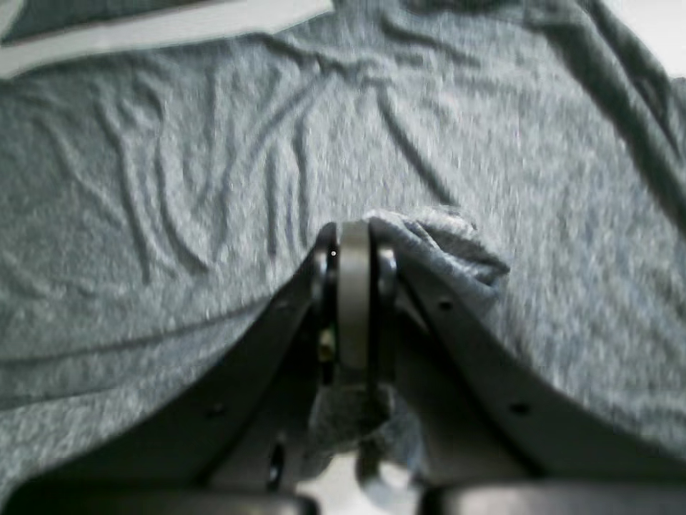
Let me know the depth of the shirt at (119, 179). (in millimetres) -> 313
Let me know the depth of point (452, 148). (in millimetres) -> 263
Let me know the depth of point (514, 280). (in millimetres) -> 220
